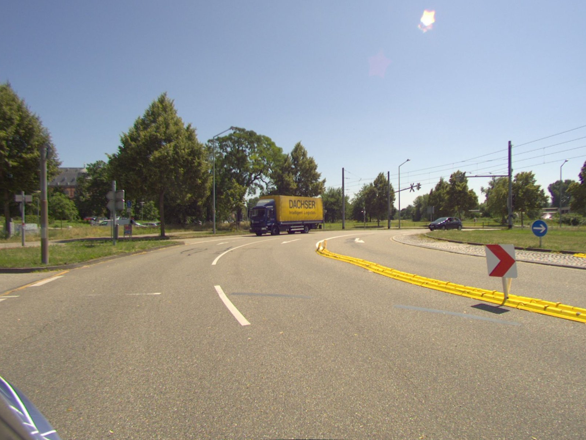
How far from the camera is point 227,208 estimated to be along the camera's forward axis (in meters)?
61.1

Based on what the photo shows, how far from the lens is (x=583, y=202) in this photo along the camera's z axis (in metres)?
54.2

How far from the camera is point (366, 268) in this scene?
9.07m

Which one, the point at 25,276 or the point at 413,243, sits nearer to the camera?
the point at 25,276

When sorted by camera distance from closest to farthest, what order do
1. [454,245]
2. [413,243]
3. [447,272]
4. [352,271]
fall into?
1. [447,272]
2. [352,271]
3. [454,245]
4. [413,243]

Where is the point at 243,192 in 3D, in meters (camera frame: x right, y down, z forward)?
(-5.51, -3.00, 40.80)

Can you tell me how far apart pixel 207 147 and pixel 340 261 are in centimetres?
2405

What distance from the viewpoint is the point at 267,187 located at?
5341 centimetres

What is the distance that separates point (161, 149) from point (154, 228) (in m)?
12.9

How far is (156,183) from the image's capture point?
107ft

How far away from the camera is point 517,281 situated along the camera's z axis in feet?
22.3

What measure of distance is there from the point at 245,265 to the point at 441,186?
64.5 metres

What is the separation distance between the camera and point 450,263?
952 cm

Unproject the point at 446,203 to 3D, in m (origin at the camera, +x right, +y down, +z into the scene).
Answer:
(28.10, -2.93, 65.87)

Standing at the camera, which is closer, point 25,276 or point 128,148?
point 25,276

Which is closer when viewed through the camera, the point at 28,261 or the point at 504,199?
the point at 28,261

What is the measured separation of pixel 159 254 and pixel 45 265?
4.96m

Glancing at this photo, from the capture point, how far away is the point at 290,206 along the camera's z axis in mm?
34513

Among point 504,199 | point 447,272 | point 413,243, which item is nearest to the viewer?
point 447,272

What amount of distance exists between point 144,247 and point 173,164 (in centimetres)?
1345

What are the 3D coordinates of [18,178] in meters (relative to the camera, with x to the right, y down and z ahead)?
(-22.12, -3.22, 30.43)

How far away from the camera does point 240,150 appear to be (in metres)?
57.1

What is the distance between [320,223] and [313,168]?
1061 cm
